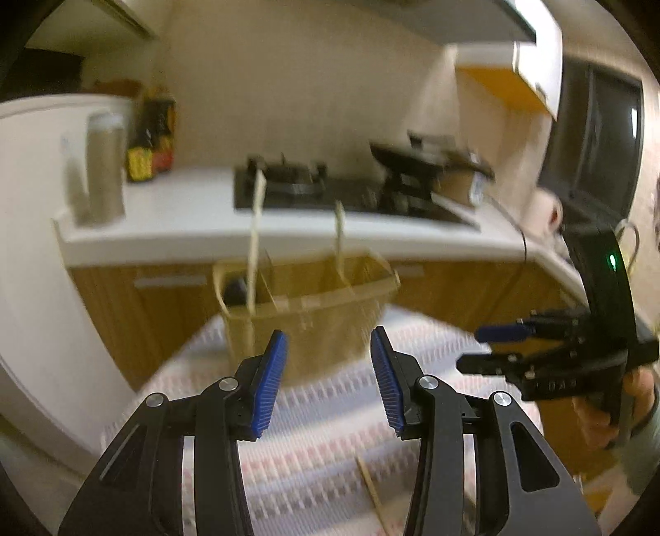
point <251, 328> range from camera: 20.8 centimetres
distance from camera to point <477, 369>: 16.6 centimetres
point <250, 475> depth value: 19.1 centimetres
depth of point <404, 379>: 8.0 centimetres
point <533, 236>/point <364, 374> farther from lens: Point <533, 236>
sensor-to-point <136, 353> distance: 44.0 centimetres
